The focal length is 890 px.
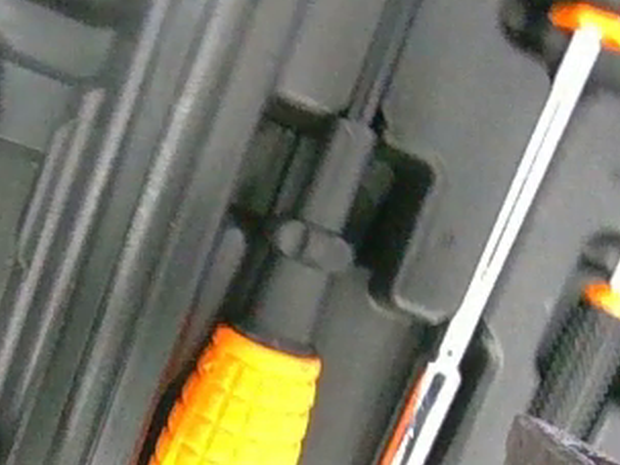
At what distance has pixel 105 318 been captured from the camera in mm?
154

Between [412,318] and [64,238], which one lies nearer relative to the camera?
[64,238]

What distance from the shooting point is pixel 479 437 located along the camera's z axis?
180 millimetres

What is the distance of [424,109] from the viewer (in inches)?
6.43

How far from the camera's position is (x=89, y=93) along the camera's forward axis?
0.153 metres

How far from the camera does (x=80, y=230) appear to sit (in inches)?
5.97

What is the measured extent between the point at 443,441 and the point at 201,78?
0.289 feet

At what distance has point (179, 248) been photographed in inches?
5.99

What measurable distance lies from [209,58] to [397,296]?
55 mm

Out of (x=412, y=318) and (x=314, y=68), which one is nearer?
(x=314, y=68)

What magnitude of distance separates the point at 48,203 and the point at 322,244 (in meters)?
0.048

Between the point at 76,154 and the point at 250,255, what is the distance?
0.035 metres

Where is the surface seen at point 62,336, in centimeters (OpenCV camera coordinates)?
(-4.4, 1.9, 15.4)

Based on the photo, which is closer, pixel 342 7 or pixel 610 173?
pixel 342 7

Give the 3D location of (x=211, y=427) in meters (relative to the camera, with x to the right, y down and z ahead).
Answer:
(-0.018, 0.035, 0.157)

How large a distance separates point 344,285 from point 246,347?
2.4cm

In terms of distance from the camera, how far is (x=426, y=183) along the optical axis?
16.5 centimetres

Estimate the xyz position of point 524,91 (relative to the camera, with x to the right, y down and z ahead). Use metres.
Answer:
(0.039, -0.025, 0.170)

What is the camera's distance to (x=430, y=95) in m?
0.163

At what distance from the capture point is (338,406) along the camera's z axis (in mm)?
174
